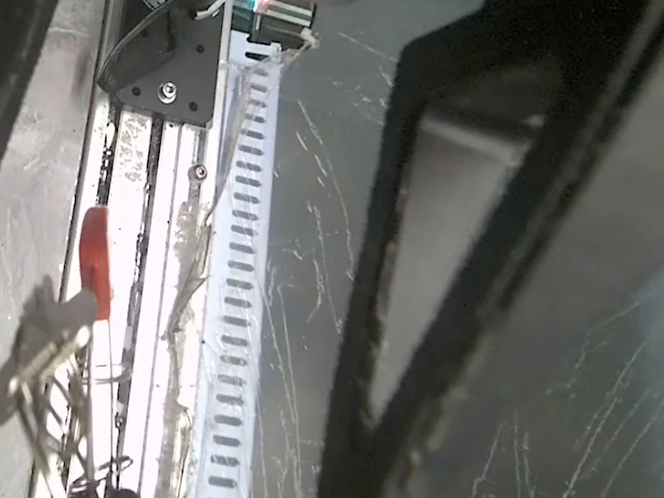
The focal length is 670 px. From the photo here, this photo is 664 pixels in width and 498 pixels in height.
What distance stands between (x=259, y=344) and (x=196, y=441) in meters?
0.068

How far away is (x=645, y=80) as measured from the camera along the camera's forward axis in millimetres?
72

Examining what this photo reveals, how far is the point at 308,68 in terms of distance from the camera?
0.489 m

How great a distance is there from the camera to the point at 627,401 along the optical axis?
1.937 ft

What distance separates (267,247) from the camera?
0.452m

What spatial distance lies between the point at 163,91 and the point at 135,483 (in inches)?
8.68

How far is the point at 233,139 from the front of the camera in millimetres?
447

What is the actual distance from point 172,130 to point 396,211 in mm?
341

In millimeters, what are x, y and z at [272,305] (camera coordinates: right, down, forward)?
(-41, 34, 449)

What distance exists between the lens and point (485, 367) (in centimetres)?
8.1

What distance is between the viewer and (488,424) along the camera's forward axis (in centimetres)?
8.4

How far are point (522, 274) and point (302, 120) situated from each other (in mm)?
413

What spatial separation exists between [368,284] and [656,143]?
4.6 cm

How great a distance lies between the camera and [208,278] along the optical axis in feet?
1.403

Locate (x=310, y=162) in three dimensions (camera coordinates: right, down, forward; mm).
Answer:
(-17, -55, 479)

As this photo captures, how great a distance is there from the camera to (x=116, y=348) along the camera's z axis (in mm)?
392

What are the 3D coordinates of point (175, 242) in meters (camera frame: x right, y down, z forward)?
(-0.098, -0.002, 0.420)

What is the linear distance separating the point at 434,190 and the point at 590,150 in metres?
0.040
